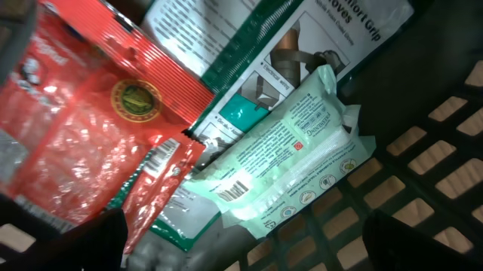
In this image, the depth of the slim red pack at <170, 164> is roughly 7.1 inches.
The length of the packet at <299, 151> is about 5.2 inches.
